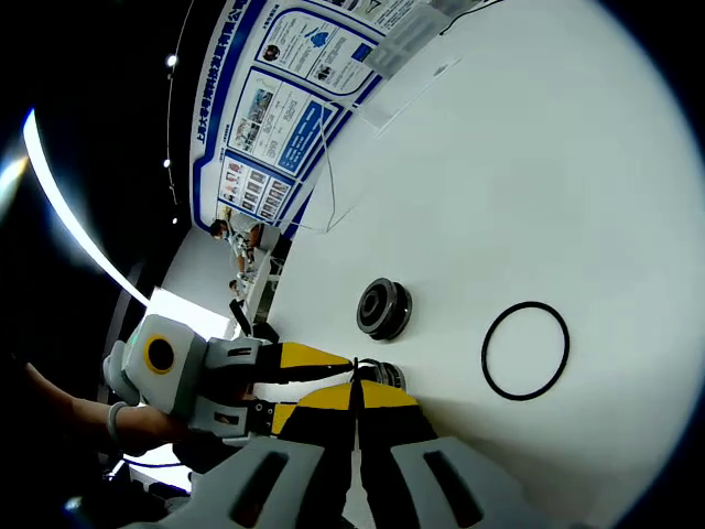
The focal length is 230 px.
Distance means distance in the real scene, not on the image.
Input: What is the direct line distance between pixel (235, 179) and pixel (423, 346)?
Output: About 349.3 centimetres.
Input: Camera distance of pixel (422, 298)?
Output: About 14.9 centimetres.
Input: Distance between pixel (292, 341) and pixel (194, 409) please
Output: About 23.2 centimetres.
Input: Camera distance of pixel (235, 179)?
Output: About 280.9 centimetres.
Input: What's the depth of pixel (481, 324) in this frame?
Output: About 10.3 centimetres.
